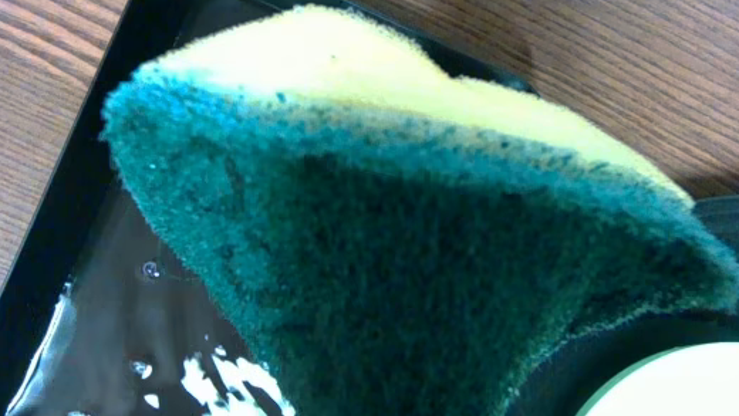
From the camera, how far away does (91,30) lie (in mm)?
240

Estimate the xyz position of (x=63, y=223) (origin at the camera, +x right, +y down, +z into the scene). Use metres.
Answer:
(-0.137, 0.007, 0.214)

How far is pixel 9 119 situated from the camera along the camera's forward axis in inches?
9.48

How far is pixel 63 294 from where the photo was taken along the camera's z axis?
0.23 metres

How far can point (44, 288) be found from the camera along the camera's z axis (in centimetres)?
22.0

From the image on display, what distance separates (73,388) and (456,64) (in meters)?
0.24

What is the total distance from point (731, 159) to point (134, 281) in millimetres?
323

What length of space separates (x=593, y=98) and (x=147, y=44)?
0.736 ft

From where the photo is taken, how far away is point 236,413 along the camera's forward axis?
23.9cm

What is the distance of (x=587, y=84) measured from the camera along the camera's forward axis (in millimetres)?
240

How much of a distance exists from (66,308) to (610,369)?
28.1 centimetres

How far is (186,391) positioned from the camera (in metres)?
0.24

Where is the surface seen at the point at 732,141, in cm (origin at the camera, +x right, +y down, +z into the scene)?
(20.1, -3.7, 24.0)

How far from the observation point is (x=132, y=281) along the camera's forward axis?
0.24m
